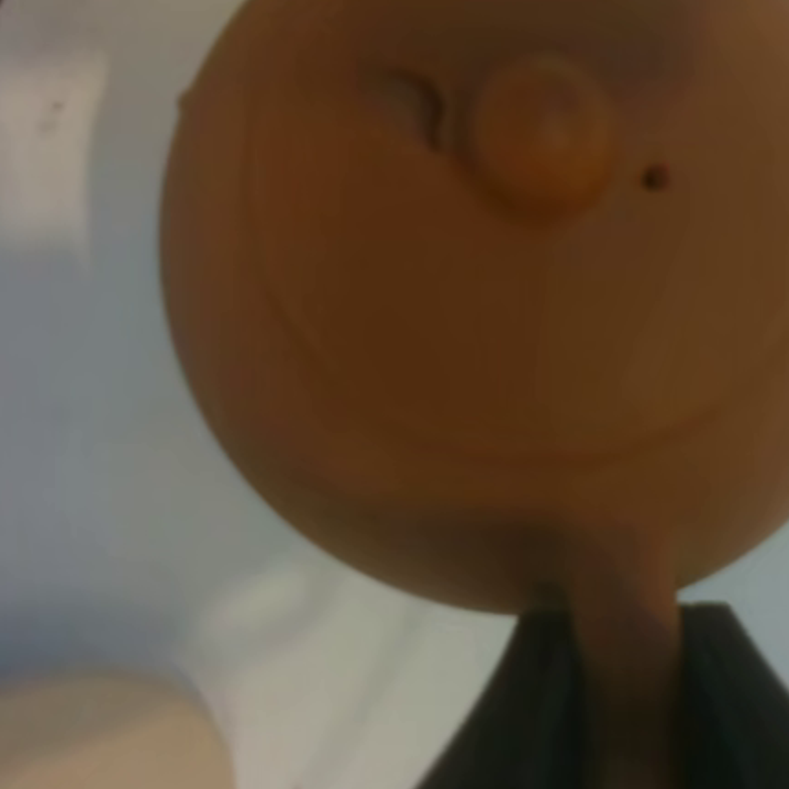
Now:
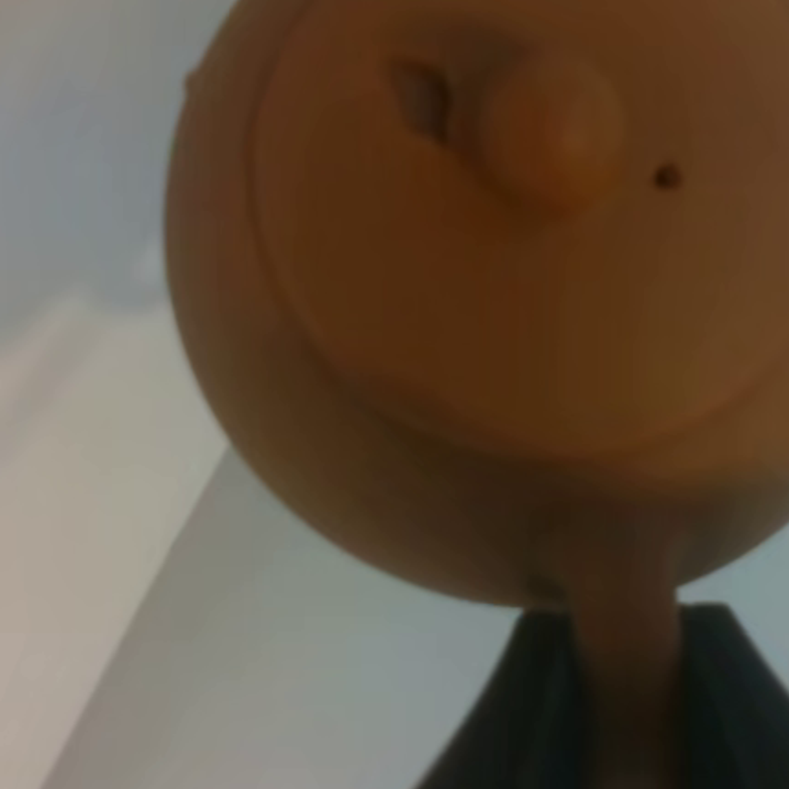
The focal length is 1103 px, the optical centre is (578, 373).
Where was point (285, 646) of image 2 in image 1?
hidden
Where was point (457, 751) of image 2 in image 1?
on the gripper
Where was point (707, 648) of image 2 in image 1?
on the gripper
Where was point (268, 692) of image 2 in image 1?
hidden
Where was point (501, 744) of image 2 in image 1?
on the gripper
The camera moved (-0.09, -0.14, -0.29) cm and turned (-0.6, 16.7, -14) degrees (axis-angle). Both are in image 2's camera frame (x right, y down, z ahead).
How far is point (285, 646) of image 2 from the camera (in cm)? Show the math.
In image 1: hidden, so can't triangulate
Estimated depth ≈ 34.5 cm
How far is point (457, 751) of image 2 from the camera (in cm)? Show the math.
In image 1: it moves with the camera, so can't triangulate
Estimated depth ≈ 8.8 cm
